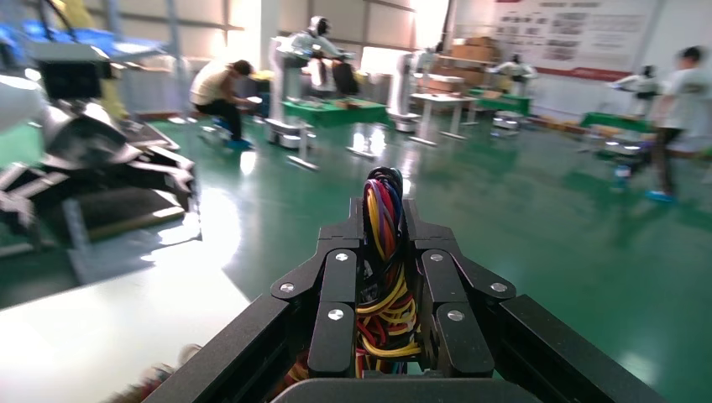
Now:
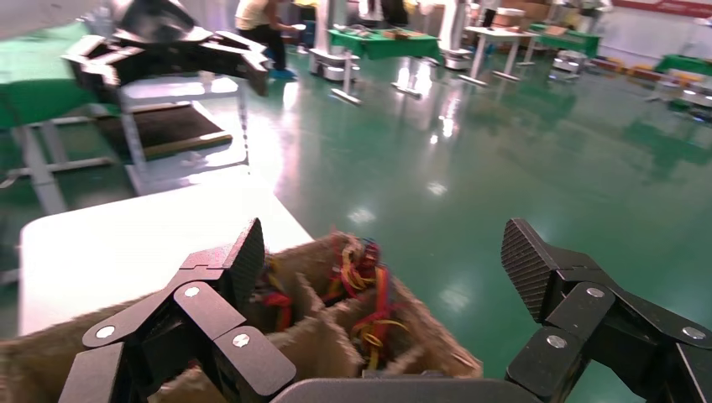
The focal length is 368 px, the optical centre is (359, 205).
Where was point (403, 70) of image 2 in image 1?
[357, 134]
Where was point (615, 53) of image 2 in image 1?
[546, 111]
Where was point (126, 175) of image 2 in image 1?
[67, 260]
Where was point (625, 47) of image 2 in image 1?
[554, 106]
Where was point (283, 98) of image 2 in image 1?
[240, 168]
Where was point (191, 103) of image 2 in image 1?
hidden
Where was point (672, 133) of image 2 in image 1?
[603, 180]
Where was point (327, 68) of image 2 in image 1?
[283, 136]
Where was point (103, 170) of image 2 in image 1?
[41, 256]
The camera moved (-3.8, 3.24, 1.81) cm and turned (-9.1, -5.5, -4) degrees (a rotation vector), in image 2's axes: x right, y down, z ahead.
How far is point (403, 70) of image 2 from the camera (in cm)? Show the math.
In image 1: (357, 134)
Lens distortion: small
With the camera's turn undone = (357, 134) rotated by (9.1, 5.5, 4) degrees = (401, 72)
Disparity in x = 401 - 403 = -2 px, too small to triangulate
Estimated depth ~ 516.2 cm
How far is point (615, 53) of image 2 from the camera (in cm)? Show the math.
In image 1: (546, 111)
Lens distortion: small
With the camera's turn undone = (546, 111) rotated by (9.1, 5.5, 4) degrees = (614, 54)
Disparity in x = 614 - 615 = -1 px, too small to triangulate
Estimated depth ~ 599.1 cm
